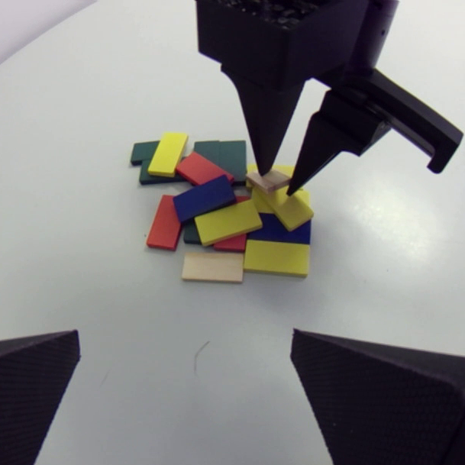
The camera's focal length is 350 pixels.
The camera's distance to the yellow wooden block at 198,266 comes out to 23 cm.
